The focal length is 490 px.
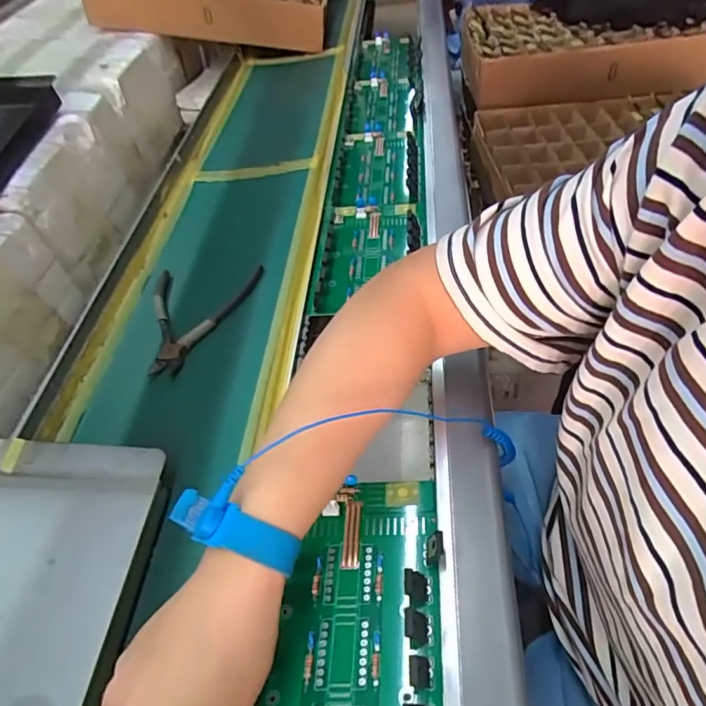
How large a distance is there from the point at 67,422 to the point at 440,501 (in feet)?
1.086

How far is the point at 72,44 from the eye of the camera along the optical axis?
33.17 inches

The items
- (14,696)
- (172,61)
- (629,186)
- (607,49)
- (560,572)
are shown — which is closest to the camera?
(629,186)

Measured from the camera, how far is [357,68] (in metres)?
0.848

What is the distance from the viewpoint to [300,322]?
19.65 inches

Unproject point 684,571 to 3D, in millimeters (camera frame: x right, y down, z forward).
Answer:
(151, 99, 202)

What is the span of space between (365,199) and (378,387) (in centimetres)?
35.8

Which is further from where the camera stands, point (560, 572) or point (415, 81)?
point (415, 81)

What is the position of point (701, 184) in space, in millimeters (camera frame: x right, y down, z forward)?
(154, -74, 197)

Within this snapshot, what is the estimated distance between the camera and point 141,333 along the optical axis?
51.3 centimetres

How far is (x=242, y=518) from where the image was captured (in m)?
0.266

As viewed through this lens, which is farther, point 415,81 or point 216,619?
point 415,81

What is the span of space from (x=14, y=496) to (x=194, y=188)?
420mm

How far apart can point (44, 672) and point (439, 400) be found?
333mm

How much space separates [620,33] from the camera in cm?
72.2

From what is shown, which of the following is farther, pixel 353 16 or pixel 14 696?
pixel 353 16

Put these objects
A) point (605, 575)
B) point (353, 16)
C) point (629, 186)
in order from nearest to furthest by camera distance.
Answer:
point (629, 186) → point (605, 575) → point (353, 16)

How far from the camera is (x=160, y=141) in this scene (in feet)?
2.859

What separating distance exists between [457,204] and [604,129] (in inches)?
9.62

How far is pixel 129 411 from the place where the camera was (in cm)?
50.2

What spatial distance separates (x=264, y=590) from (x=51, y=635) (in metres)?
0.175

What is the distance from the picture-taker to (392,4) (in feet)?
3.955

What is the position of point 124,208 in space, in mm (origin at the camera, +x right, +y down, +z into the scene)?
(-324, -209, 768)
